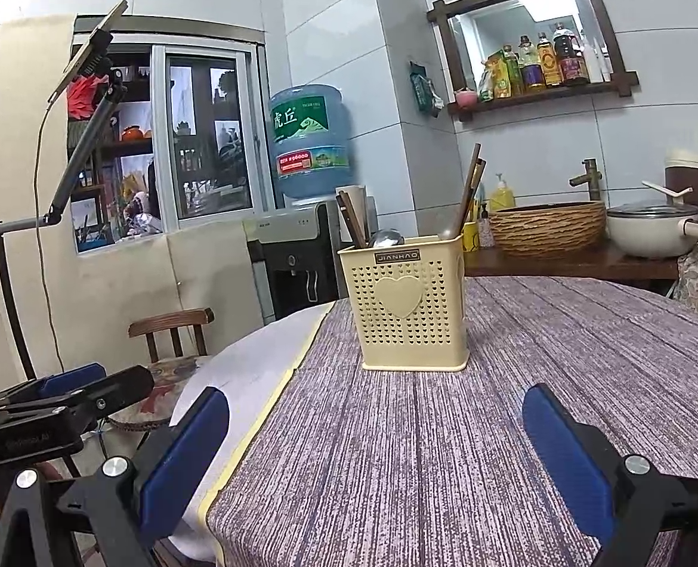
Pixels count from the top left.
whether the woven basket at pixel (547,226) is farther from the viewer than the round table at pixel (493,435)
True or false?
true

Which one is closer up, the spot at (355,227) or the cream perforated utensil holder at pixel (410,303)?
the cream perforated utensil holder at pixel (410,303)

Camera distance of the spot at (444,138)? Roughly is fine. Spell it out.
one hundred thirty-three centimetres

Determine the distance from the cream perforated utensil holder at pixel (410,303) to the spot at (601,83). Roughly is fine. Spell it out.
one hundred fifteen centimetres

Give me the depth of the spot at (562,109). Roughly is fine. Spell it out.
one hundred eight centimetres

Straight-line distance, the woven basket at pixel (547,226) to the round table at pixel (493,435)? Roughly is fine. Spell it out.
seventy-seven centimetres

